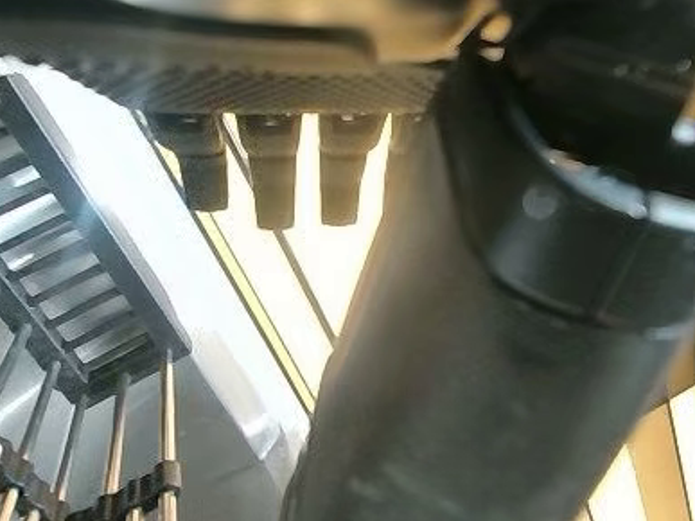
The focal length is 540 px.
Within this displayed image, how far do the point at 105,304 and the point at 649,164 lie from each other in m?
0.39

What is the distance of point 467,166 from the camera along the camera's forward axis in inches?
2.18

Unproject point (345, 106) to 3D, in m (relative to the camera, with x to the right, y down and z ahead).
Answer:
(0.000, -0.022, 0.077)

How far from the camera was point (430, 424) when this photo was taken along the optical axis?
65 mm

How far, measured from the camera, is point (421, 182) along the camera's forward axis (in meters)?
0.06

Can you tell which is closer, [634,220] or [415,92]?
[634,220]

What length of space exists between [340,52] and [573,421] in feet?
0.16

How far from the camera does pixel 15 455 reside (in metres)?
0.26

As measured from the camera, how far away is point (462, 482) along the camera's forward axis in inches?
2.62

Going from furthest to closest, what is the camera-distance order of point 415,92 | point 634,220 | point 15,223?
point 15,223 → point 415,92 → point 634,220

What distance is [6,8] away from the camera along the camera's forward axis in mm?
55

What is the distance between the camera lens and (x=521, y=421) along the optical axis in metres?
0.06

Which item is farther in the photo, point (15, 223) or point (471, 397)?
point (15, 223)

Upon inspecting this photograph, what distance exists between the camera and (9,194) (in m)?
0.34

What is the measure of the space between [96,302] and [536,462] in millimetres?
374

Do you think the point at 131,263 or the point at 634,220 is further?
the point at 131,263

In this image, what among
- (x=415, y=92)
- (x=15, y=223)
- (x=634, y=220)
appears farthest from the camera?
(x=15, y=223)

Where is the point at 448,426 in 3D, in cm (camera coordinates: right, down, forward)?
(1.2, 2.0, 6.4)

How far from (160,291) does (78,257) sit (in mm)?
59

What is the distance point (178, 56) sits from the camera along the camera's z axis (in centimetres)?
6.5

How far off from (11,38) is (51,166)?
0.33 meters

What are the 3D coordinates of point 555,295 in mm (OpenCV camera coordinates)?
(21, 3, 54)
